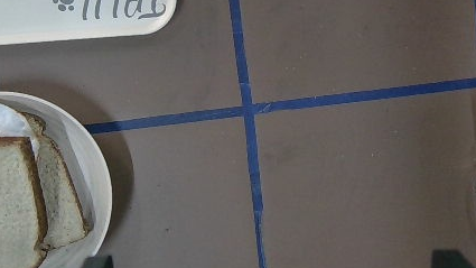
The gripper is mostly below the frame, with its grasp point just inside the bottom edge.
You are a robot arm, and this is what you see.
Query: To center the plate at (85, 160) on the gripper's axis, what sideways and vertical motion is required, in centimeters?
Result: 15.8 cm to the left; 6.6 cm down
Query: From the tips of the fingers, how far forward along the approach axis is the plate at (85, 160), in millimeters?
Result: about 354 mm
